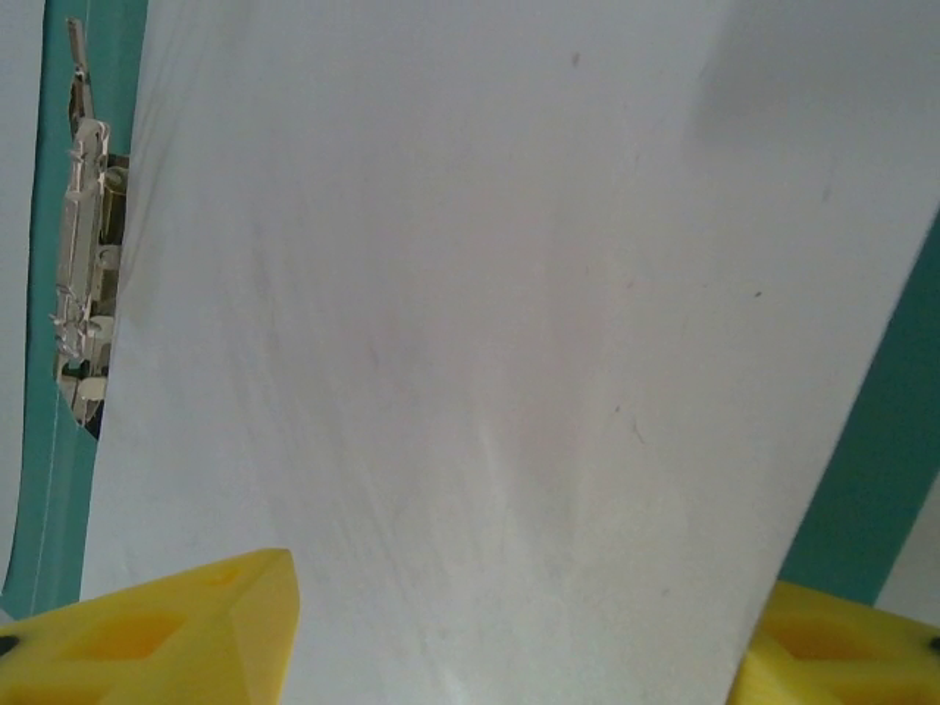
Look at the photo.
To approach the metal clip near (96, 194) from its side facing away from the gripper, should you come in from the right or left, in the camera's view?
left

Which way must the camera pan, left or right, for the metal clip to arrive at the middle of the frame?
left

